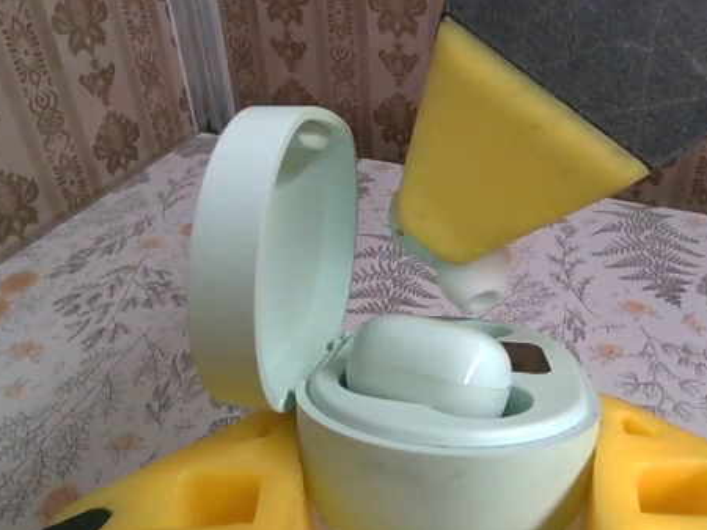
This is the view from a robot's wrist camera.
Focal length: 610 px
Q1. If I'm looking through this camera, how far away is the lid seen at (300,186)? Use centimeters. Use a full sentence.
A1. The depth of the lid seen at (300,186) is 9.7 cm.

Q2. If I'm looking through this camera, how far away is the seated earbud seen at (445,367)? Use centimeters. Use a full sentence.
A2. The depth of the seated earbud seen at (445,367) is 7.1 cm.

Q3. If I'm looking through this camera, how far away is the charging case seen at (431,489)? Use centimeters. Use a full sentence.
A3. The depth of the charging case seen at (431,489) is 6.3 cm.

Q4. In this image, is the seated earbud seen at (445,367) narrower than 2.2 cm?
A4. Yes.

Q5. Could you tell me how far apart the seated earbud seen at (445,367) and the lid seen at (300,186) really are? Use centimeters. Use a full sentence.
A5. The seated earbud seen at (445,367) and the lid seen at (300,186) are 4.1 cm apart.

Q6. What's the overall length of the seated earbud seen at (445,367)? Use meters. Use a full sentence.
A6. Measured along its longest side, the seated earbud seen at (445,367) is about 0.020 m.

